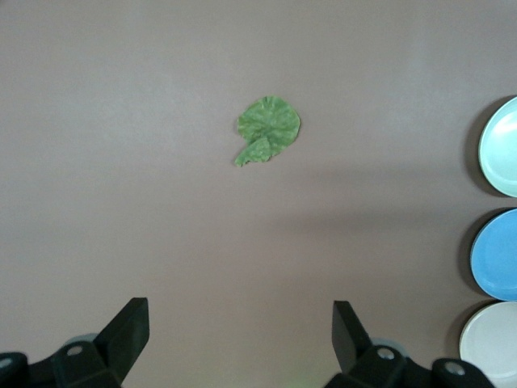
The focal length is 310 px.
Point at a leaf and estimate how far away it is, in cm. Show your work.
Location: (268, 125)
Edges: (245, 111), (277, 153)
Size in the image = √((277 - 245)² + (153 - 111)²) = 53 px
Real size ≈ 9.9 cm
Distance from the camera = focal length · real size / size in the image = 310 · 9.9 / 53 = 57.9 cm
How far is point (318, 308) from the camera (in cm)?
66.7
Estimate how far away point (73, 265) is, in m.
0.643
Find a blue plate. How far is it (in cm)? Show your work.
Location: (494, 248)
Edges: (493, 218), (493, 297)
Size in the image = 297 - 218 = 79 px
Real size ≈ 16.8 cm
Distance from the camera = focal length · real size / size in the image = 310 · 16.8 / 79 = 65.9 cm
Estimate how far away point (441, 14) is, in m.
0.569
